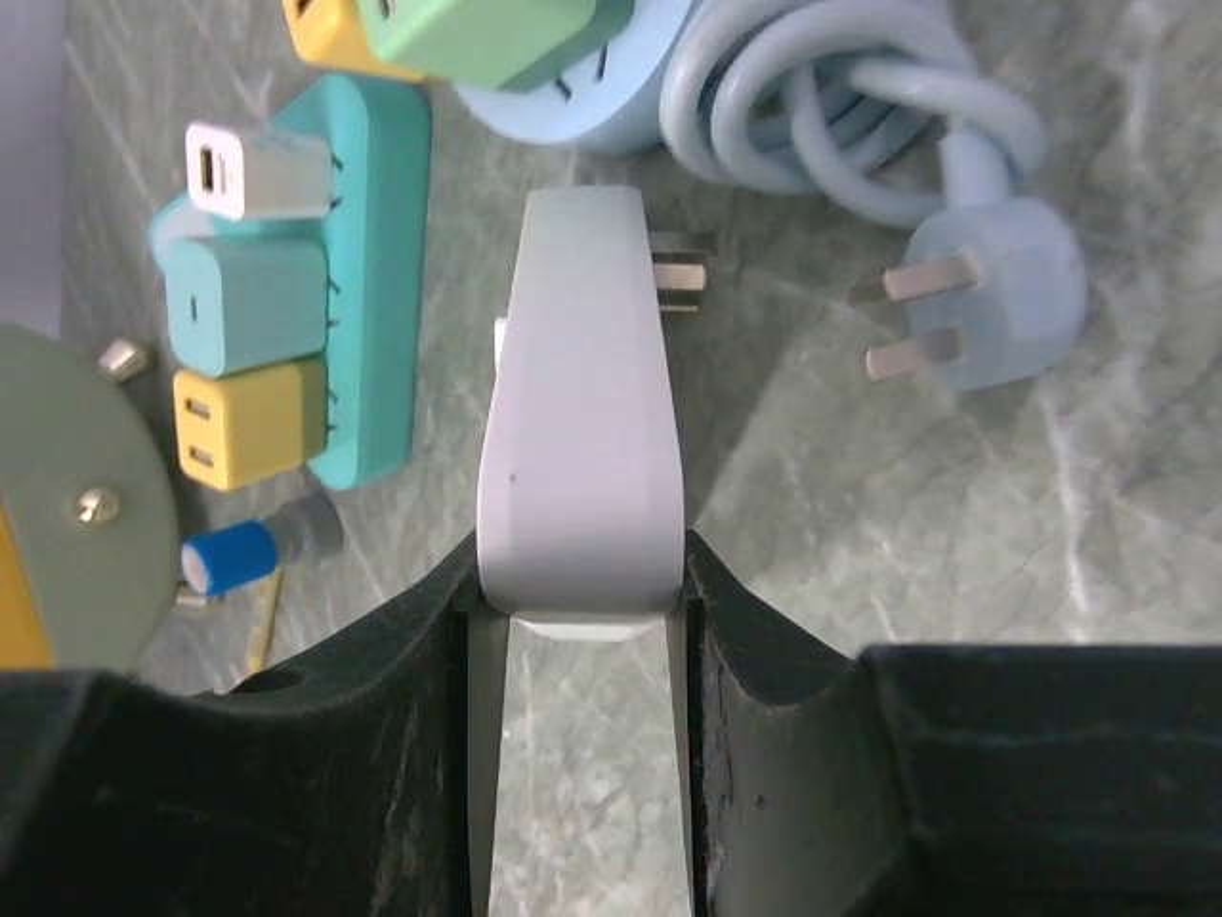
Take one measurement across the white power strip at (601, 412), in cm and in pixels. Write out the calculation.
Physical size ≈ 3.1 cm
Opposite edges: (490, 405), (675, 418)
Size in pixels = √((675 − 490)² + (418 − 405)²) = 185 px
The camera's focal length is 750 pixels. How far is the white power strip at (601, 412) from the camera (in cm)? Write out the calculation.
Distance from the camera = focal length × physical size ÷ size in pixels = 750 × 3.1 ÷ 185 = 12.6 cm
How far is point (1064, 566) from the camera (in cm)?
17.0
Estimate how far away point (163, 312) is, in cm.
42.6
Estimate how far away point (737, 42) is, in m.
0.14
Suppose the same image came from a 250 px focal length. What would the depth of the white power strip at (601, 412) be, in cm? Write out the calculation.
Distance from the camera = focal length × physical size ÷ size in pixels = 250 × 3.1 ÷ 185 = 4.2 cm
